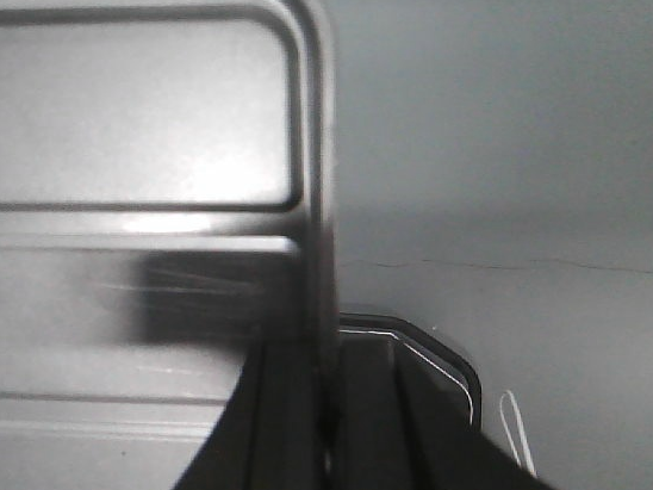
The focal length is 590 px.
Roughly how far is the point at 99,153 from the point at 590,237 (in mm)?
967

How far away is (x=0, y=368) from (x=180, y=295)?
0.05 meters

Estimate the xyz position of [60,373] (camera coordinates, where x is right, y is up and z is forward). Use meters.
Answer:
(-0.059, -0.029, 0.132)

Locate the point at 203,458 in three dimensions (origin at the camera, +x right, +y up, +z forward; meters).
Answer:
(-0.016, -0.027, 0.077)

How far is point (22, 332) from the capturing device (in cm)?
13.0

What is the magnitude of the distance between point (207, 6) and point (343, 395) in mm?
75

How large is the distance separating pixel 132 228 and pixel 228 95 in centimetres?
3.4

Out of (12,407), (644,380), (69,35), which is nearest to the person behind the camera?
(69,35)

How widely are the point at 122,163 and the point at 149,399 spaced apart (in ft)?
0.17

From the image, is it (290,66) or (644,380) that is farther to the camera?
(644,380)

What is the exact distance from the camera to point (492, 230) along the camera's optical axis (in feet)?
3.21

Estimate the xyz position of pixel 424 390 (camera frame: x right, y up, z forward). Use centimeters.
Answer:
(1.6, -2.3, 9.5)

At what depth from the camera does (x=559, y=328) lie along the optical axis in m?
0.97

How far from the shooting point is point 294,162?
0.11 m

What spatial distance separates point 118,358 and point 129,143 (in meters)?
0.05

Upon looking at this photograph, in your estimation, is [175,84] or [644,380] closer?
[175,84]

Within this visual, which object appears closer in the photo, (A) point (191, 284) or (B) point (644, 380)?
(A) point (191, 284)

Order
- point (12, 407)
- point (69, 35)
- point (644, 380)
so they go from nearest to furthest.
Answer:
point (69, 35)
point (12, 407)
point (644, 380)

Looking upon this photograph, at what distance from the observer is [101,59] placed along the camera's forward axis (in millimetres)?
111

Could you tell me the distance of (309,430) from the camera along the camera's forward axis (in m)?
0.09

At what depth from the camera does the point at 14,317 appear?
0.424 feet

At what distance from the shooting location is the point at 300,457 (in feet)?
0.26

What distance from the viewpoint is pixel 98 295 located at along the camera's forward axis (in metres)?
0.12
